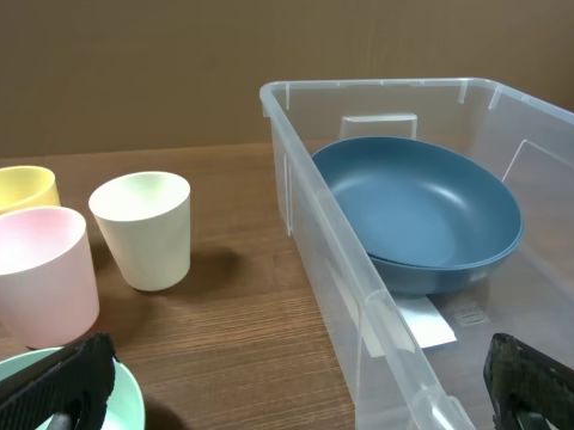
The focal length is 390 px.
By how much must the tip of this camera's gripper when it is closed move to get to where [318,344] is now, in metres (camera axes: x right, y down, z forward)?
(0.021, 0.063, 0.193)

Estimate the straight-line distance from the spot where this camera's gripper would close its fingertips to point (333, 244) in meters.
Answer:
0.091

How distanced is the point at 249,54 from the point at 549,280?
1.474ft

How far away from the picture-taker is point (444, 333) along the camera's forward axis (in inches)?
11.51

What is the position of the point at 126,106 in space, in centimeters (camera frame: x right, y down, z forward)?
(-22.1, -14.9, 54.2)

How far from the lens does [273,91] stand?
39.3 cm

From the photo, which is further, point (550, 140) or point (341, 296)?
point (550, 140)

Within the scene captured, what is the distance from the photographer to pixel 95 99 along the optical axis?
20.85 inches

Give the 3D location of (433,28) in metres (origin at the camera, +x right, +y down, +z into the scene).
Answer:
(0.217, -0.277, 0.564)

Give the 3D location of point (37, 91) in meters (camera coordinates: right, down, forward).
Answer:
(-0.323, -0.160, 0.512)

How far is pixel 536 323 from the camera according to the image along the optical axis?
11.98 inches

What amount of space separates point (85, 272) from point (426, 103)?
375 mm

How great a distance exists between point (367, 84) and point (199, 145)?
28.5 cm

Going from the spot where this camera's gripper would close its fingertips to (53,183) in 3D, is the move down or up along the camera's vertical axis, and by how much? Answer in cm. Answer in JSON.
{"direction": "up", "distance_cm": 6.0}

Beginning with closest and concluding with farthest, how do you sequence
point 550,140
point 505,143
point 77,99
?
point 550,140 → point 505,143 → point 77,99

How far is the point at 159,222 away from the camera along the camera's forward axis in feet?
0.953

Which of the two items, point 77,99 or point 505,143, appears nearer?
point 505,143

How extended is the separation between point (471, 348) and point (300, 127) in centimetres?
26.7

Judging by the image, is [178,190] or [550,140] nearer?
[178,190]

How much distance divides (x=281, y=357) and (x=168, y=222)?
13.0cm

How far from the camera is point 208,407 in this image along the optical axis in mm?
247

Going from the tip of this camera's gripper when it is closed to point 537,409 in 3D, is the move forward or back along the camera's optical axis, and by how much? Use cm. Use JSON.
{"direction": "back", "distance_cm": 2.0}

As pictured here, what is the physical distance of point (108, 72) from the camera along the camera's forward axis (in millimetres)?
515

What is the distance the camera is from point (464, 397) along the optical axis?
0.251 meters

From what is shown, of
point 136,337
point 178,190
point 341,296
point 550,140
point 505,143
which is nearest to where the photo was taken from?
point 341,296

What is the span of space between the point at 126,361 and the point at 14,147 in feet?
1.375

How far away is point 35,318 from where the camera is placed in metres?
0.259
